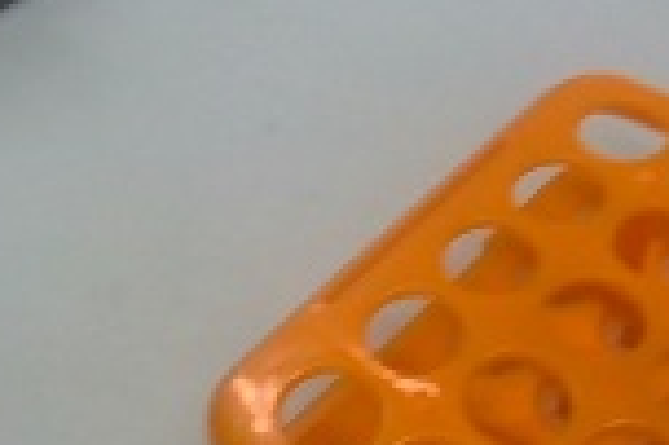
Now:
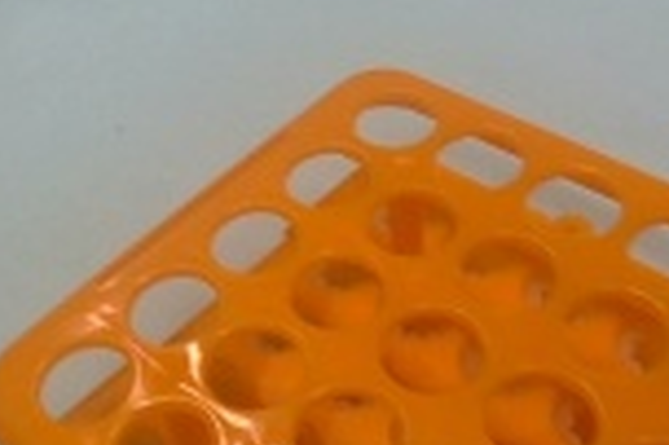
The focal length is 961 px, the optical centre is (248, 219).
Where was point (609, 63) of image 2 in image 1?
out of view
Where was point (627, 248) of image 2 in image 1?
out of view
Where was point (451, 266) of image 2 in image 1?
out of view
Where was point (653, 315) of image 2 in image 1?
out of view
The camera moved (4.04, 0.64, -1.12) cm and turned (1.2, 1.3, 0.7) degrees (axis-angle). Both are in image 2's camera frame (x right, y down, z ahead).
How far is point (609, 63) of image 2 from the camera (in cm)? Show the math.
Same point in image 1: out of view, so can't triangulate
Estimated depth ~ 29.1 cm
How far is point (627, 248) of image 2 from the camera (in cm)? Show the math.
Same point in image 1: out of view, so can't triangulate
Estimated depth ~ 17.8 cm
